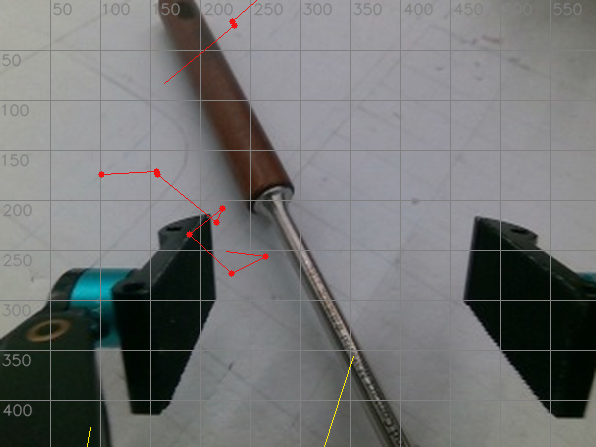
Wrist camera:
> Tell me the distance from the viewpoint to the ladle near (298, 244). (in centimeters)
Approximately 12.7 cm.
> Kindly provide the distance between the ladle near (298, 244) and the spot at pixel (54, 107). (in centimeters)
I get 12.0 cm.
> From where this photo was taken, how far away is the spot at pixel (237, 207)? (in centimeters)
Somewhere near 14.7 cm.
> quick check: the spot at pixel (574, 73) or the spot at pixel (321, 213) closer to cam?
Going with the spot at pixel (321, 213).
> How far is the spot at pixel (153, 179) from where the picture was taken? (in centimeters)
It's 15.1 cm away.
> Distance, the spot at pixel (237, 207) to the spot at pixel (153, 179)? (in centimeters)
Approximately 3.4 cm.
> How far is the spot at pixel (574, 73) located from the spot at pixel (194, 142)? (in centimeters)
Roughly 19.1 cm in a straight line.
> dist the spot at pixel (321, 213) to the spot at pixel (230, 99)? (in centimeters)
Somewhere around 5.3 cm.
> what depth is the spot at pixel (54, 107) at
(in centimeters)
Somewhere near 16.6 cm.
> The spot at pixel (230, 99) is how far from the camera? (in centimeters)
It's about 14.8 cm away.
